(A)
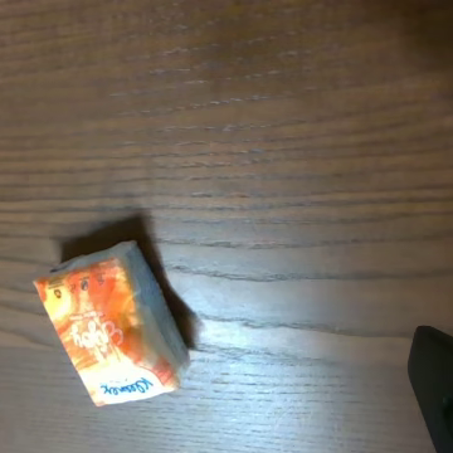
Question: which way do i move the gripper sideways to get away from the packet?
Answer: right

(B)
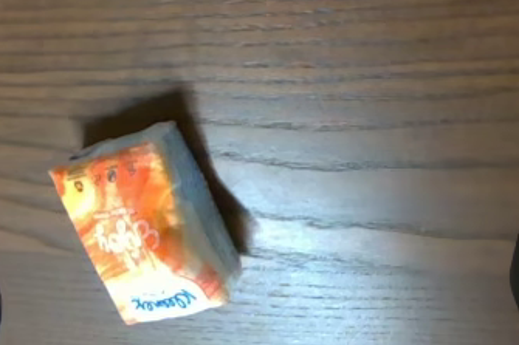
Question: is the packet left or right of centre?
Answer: left

